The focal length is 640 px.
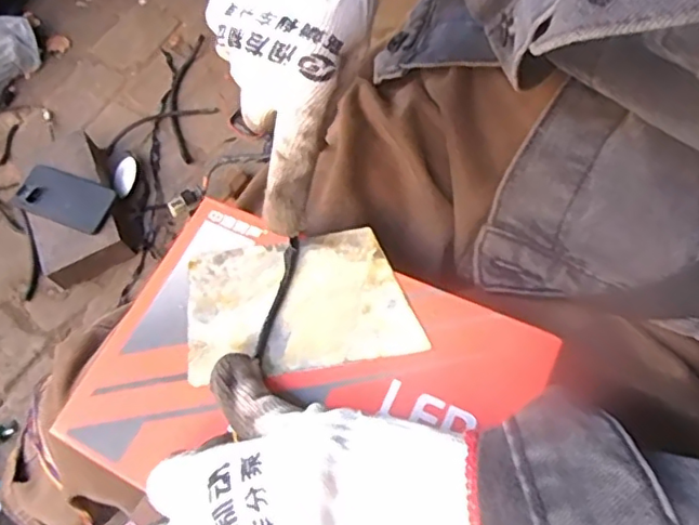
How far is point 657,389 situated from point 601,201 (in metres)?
0.104

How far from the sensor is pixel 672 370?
34.5cm

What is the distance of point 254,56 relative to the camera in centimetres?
29.9

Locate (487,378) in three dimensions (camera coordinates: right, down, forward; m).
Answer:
(0.065, 0.055, 0.310)

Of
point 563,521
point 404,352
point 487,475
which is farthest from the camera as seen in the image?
point 404,352

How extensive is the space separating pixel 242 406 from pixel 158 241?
70.7 cm

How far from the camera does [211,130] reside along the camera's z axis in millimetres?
1011

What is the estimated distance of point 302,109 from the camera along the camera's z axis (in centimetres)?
30.2

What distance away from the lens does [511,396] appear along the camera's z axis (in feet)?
1.002

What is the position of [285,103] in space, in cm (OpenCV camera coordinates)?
(-3.2, -7.8, 30.5)

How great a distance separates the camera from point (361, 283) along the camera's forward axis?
13.32 inches

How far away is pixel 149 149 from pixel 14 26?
0.334 meters

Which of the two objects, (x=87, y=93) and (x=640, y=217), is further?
(x=87, y=93)

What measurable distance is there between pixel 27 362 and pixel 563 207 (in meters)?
0.781

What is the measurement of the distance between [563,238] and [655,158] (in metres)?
0.060

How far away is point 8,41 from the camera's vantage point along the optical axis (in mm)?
1010

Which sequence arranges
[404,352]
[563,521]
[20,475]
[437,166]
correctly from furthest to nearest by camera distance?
[20,475] > [437,166] > [404,352] > [563,521]

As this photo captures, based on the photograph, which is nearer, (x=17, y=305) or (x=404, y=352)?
(x=404, y=352)

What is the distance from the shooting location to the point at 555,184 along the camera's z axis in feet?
1.128

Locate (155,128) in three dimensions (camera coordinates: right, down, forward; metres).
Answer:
(-0.316, -0.218, 1.007)

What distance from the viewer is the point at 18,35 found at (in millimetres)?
1036

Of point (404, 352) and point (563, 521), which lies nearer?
point (563, 521)

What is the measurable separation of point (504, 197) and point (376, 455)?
0.568 feet
